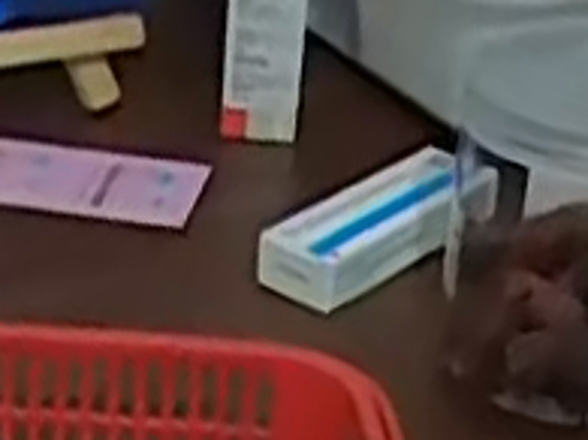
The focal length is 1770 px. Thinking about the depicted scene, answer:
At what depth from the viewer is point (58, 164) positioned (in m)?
0.677

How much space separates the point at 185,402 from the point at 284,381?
0.091ft

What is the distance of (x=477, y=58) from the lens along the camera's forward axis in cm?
64.2

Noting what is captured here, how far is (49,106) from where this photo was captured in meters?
0.705

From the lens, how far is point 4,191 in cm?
65.4

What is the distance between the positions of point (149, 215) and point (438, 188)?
10.5 cm

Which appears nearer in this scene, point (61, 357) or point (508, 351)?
point (61, 357)

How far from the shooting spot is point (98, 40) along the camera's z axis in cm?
69.9

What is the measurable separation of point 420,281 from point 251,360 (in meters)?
0.157

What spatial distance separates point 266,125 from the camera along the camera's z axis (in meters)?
0.700

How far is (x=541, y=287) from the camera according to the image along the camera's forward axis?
1.808ft

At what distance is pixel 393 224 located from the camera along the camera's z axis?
0.623 m

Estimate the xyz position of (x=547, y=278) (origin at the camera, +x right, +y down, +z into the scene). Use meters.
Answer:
(0.080, 0.019, 0.564)

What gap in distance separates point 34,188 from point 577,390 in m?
0.225

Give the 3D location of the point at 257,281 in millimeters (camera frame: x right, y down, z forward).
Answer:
(-12, 21, 609)

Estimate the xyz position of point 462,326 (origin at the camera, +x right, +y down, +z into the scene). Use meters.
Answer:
(0.053, 0.033, 0.554)

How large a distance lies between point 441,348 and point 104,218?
151 mm

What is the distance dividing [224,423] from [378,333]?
13.0 centimetres

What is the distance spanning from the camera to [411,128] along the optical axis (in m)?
0.725
